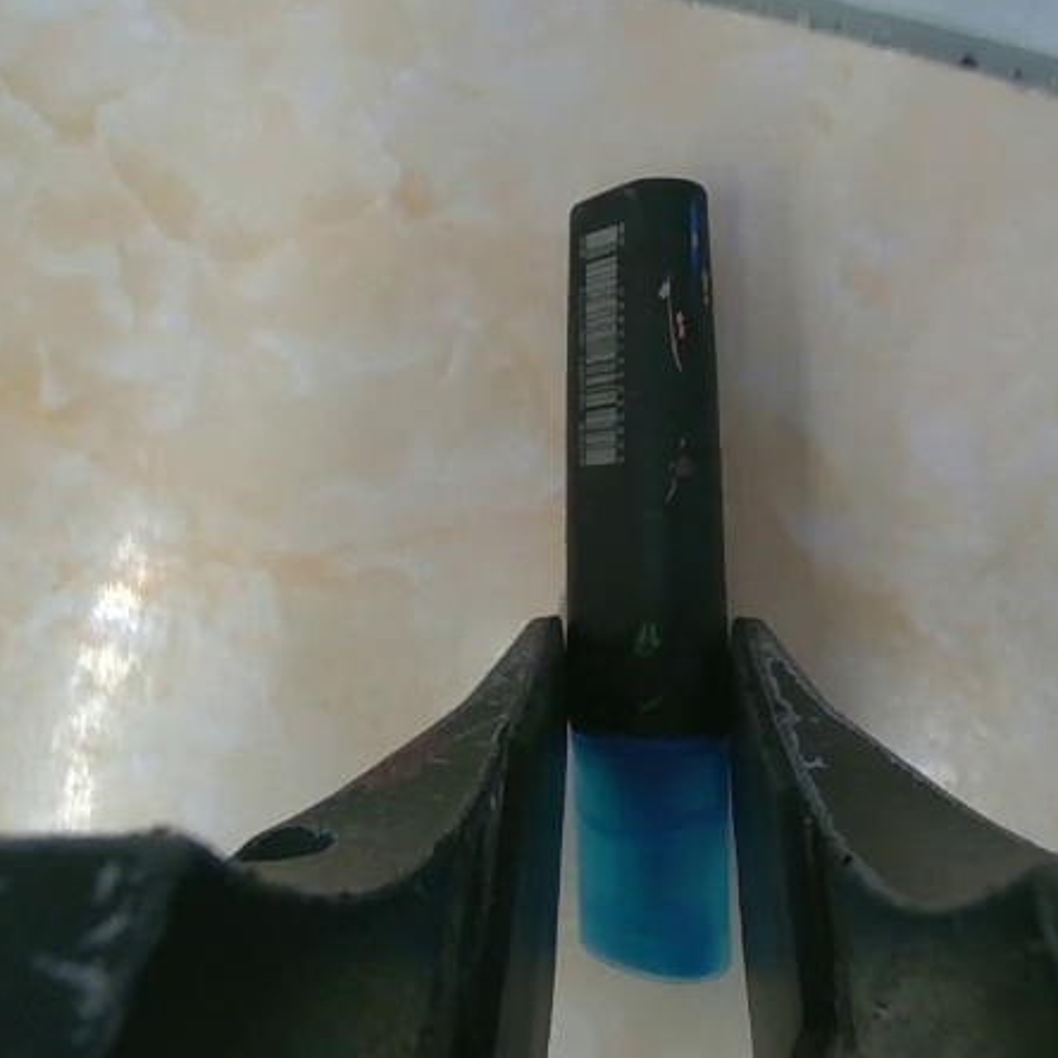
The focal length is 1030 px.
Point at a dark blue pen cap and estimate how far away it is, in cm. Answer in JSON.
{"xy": [649, 778], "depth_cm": 13.2}
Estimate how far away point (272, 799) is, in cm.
15.7
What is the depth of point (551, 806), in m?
0.110
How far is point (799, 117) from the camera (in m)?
0.153
